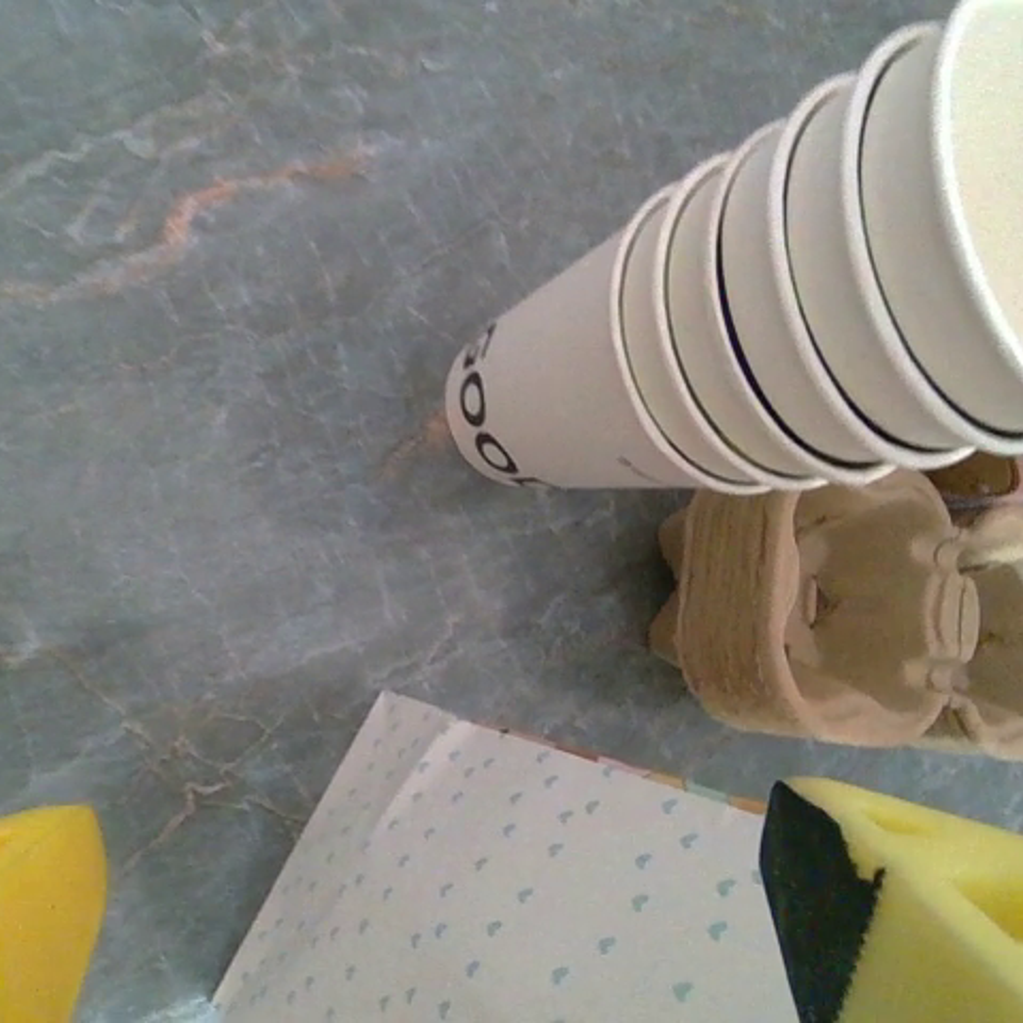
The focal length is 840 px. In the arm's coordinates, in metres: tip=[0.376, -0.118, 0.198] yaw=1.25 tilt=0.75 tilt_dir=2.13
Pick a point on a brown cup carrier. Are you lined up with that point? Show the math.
Brown cup carrier: at (853, 616)
Going straight down, the gripper lands at: (125, 687)
Error right in the picture ≈ 0.269 m
Error up in the picture ≈ 0.017 m
Picture right, in the arm's axes = (cos(yaw), sin(yaw)) = (cos(1.25), sin(1.25)) = (0.315, 0.949)
Picture up, in the arm's axes = (-sin(yaw), cos(yaw)) = (-0.949, 0.315)
Move = error right × picture right + error up × picture up = 0.269 × (0.315, 0.949) + 0.017 × (-0.949, 0.315) = (0.069, 0.261) m
Target = tip + move = (0.376, -0.118) + (0.069, 0.261) = (0.445, 0.143) m
Length of the move = √(0.069² + 0.261²) = 0.270 m
Lined up (within 0.02 m)? 0.270 ≥ 0.02, so no
